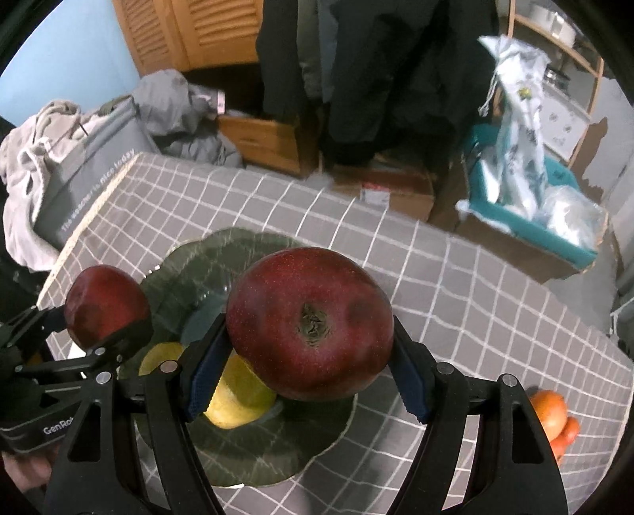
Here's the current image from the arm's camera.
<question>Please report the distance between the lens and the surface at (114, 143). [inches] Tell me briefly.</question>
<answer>Seen from the camera, the surface at (114, 143) lies at a depth of 13.4 inches.</answer>
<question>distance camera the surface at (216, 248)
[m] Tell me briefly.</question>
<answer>The depth of the surface at (216, 248) is 0.271 meters.</answer>
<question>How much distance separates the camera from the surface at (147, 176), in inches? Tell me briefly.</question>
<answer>The camera sees the surface at (147, 176) at a depth of 14.0 inches.</answer>
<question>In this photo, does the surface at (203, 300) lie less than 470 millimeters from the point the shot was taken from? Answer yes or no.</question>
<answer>yes</answer>
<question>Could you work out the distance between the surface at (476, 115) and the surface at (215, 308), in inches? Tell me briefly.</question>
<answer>distance from the surface at (476, 115) to the surface at (215, 308) is roughly 21.9 inches</answer>
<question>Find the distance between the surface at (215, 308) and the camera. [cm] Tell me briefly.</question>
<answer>The depth of the surface at (215, 308) is 24.2 centimeters.</answer>
